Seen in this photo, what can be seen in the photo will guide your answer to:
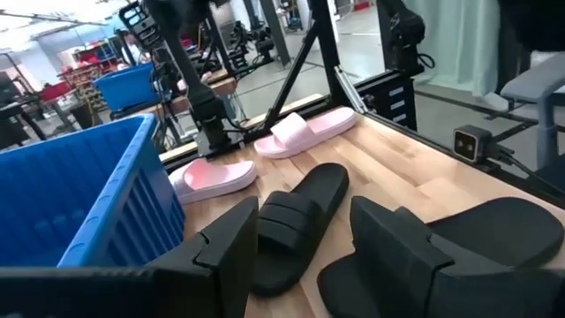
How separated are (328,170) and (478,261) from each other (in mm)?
440

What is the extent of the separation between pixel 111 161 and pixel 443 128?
8.095ft

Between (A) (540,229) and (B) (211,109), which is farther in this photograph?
(B) (211,109)

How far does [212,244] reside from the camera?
6.6cm

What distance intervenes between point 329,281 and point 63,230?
53.8cm

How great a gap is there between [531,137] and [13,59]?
6.07m

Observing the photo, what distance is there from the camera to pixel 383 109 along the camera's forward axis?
86.8 cm

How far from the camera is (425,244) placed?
68 mm

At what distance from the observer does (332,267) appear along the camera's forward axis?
33.4cm

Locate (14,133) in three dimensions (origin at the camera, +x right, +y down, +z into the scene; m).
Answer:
(-4.187, -0.429, 4.386)

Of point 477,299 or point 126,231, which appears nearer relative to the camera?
point 477,299

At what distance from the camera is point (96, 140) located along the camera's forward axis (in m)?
0.51

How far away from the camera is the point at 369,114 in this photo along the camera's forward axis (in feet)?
2.40

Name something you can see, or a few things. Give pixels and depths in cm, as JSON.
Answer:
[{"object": "black slide", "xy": [296, 225], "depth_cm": 37.0}]

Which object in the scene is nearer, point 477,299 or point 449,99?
point 477,299

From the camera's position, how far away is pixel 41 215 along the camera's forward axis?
534 millimetres

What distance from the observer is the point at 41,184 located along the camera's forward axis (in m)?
0.51

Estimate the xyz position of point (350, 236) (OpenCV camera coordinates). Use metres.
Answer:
(0.092, 0.105, 0.400)
